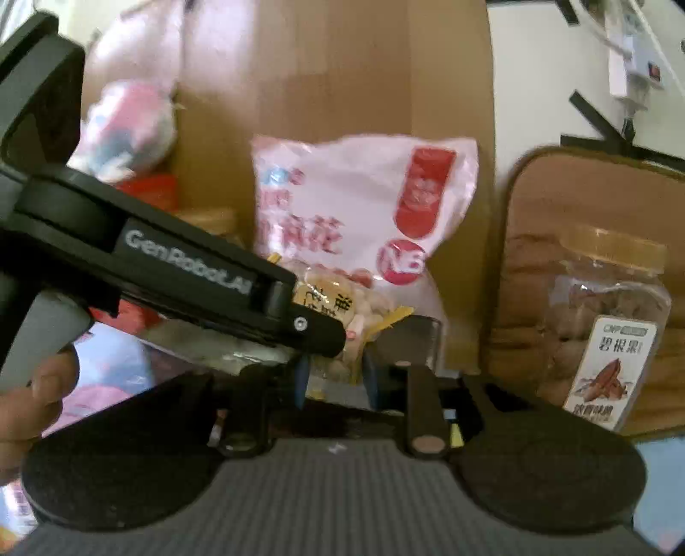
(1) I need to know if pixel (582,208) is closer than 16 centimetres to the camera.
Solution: No.
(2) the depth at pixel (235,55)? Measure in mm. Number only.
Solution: 316
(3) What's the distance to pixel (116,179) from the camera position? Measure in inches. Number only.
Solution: 11.4
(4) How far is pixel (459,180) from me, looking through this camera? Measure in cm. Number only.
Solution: 27.4
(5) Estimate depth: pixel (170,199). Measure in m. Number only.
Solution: 0.357
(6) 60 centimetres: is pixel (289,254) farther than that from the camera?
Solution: No.
